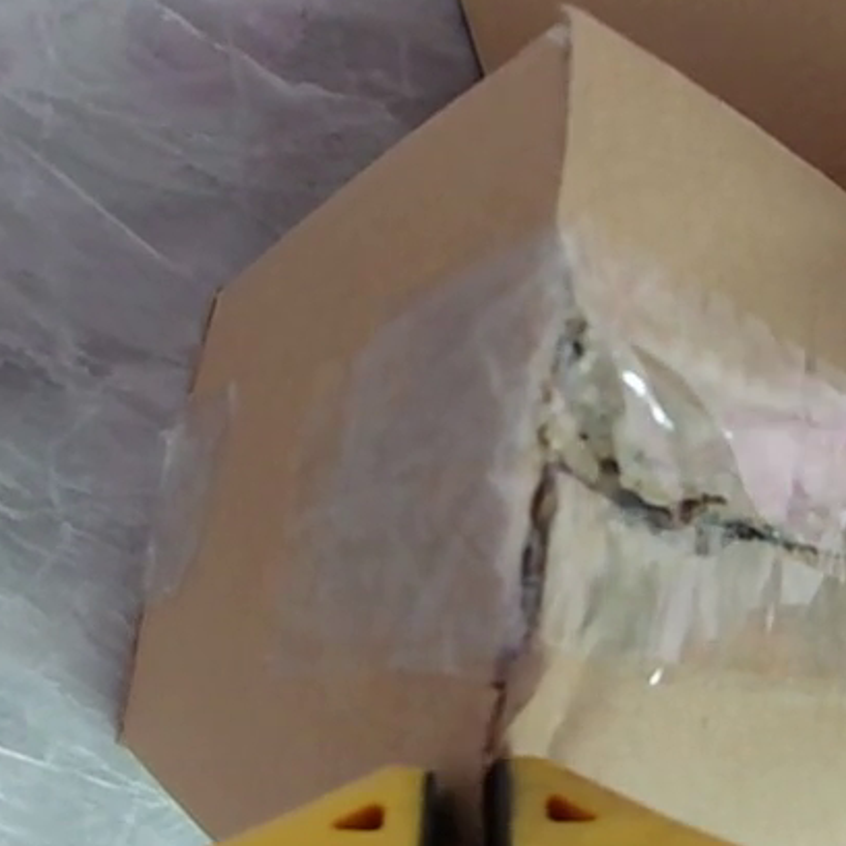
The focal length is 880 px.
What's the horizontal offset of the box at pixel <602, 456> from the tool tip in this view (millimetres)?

From here, 13 millimeters right.

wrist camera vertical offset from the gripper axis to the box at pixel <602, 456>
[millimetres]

Target offset 30 millimeters up.

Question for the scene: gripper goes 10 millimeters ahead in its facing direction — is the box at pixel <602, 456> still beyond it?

yes

